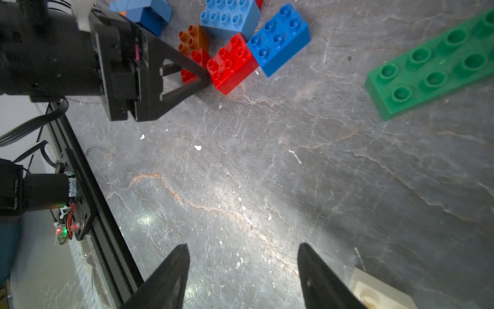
- Estimate the distance between the camera and the orange square brick near (194, 39).
A: 43 cm B: 92 cm C: 20 cm
- C
- Please give the horizontal and the vertical move that line up the jaws with the white lego brick near (378, 296).
A: right by 8 cm / up by 3 cm B: right by 8 cm / down by 3 cm C: left by 8 cm / down by 3 cm D: left by 8 cm / up by 3 cm
- B
- Determine the vertical component, in the gripper camera image, of the orange square brick near (194, 39)'s offset from the gripper's pointing line.
A: down by 11 cm B: up by 11 cm
- B
